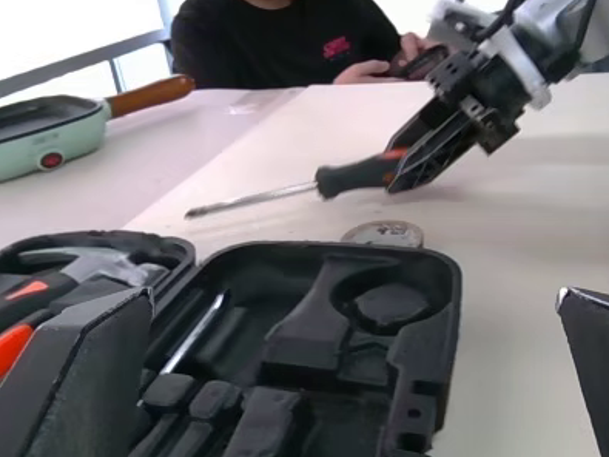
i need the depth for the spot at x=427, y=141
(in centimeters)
40.7 centimeters

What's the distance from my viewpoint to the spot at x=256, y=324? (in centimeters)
29.5 centimeters

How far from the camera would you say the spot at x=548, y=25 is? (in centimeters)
36.1 centimeters

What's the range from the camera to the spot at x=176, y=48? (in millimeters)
1151 millimeters

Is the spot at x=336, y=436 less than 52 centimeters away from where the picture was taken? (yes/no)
yes

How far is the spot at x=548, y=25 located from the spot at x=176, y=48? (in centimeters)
90.1 centimeters

